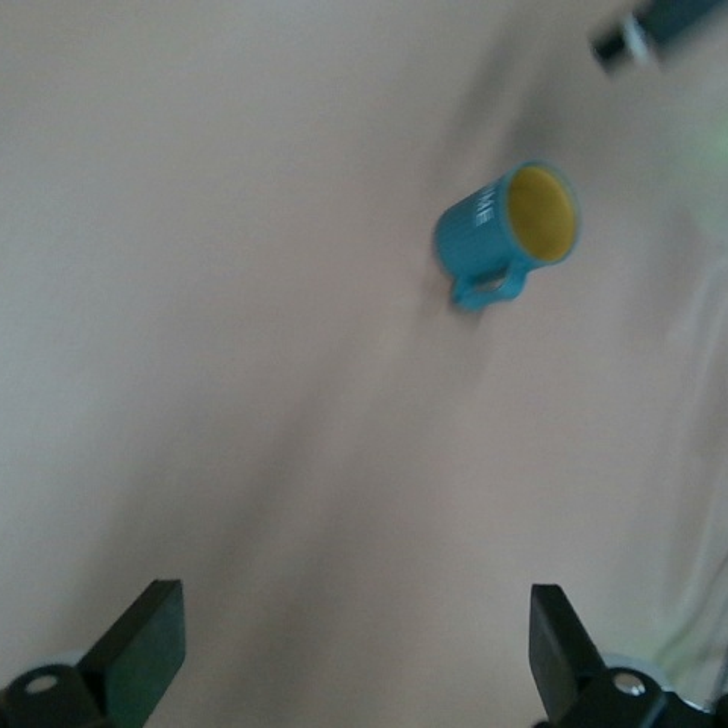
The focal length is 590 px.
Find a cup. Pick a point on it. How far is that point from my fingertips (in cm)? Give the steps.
Where the fingertips would meet: pixel (358, 592), depth ≈ 16.4 cm
Cup: pixel (514, 228), depth ≈ 47.6 cm
Forward = object depth - fingertip depth = 47.6 - 16.4 = 31.2 cm
Right of the fingertips ≈ 10.7 cm
Down from the fingertips ≈ -17.8 cm
Total distance = √(forward² + right² + down²) = √(31.2² + 10.7² + (-17.8)²) = 37.5 cm
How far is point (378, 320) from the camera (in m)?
0.48
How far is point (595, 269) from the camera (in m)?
0.62
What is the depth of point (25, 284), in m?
0.35
